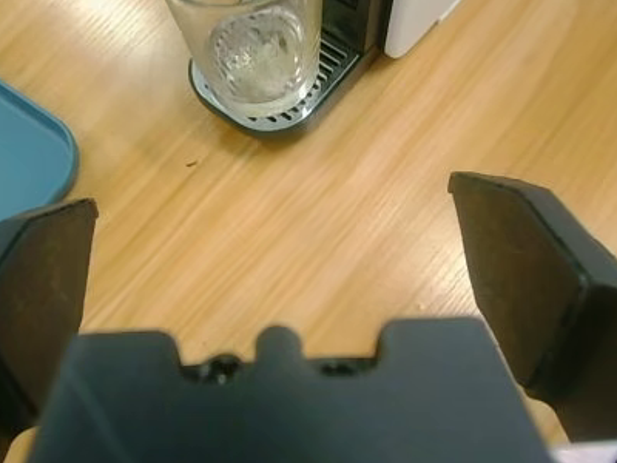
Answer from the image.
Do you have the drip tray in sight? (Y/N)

Y

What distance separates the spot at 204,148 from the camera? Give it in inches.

about 10.8in

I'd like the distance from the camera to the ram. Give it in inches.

no ram in view

